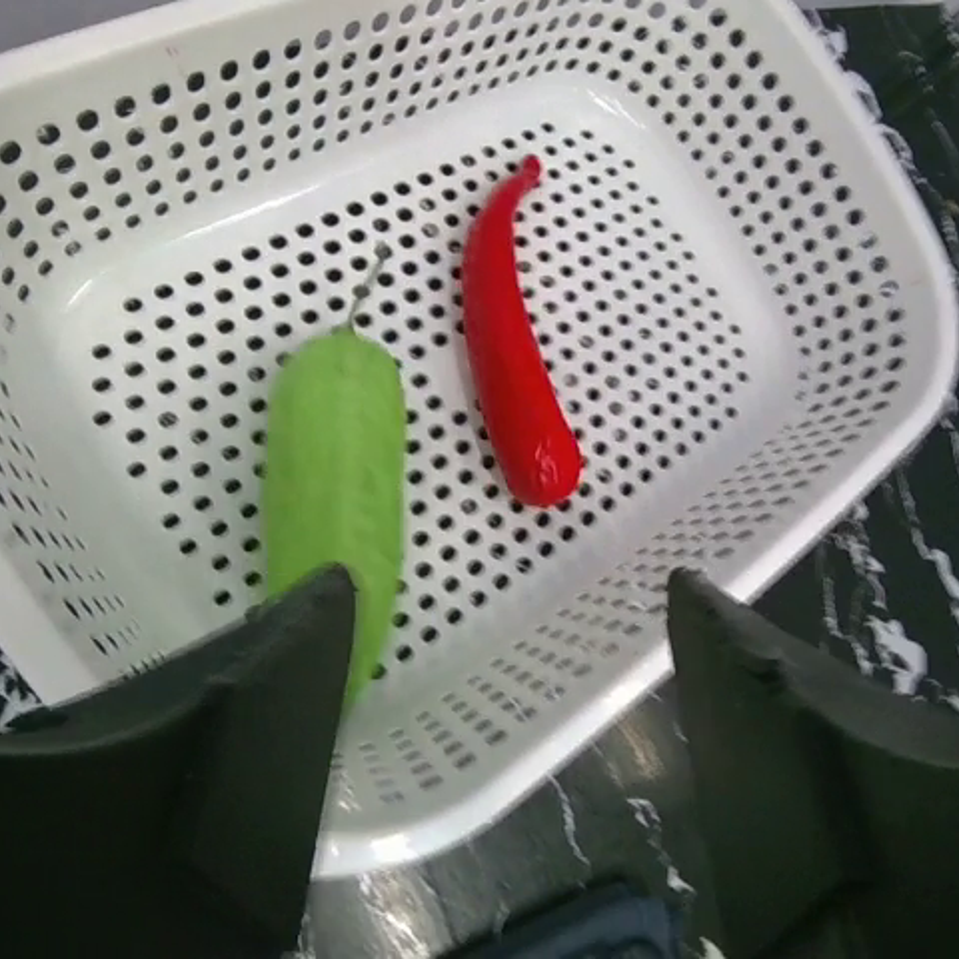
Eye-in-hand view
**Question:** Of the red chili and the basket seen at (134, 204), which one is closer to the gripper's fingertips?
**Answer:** The red chili.

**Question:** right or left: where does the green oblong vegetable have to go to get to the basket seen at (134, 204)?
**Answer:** Left.

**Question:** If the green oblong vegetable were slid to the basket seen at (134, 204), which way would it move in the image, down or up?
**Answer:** Up.

